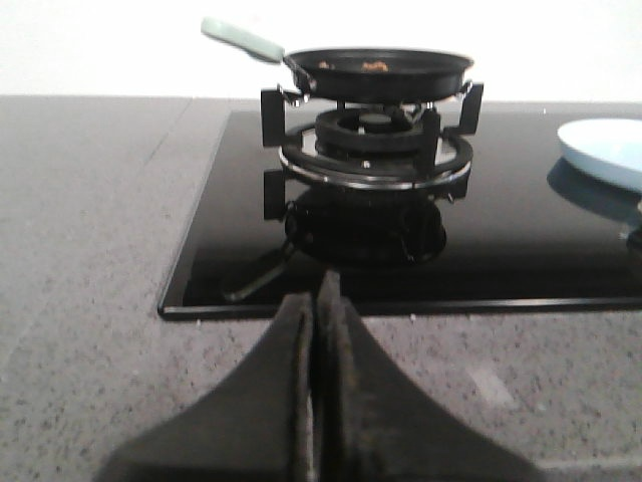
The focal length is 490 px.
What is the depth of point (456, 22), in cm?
68.2
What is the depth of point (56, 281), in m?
0.272
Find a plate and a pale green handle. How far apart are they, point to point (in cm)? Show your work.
Plate: pixel (603, 148), depth ≈ 49.1 cm
Pale green handle: pixel (259, 47), depth ≈ 36.1 cm
Gap in the image plane ≈ 32.9 cm
Depth gap = 49.1 - 36.1 = 13.0 cm
Distance = √(gap in the image plane² + depth gap²) = √(32.9² + 13.0²) = 35.4 cm
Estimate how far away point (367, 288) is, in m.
0.267
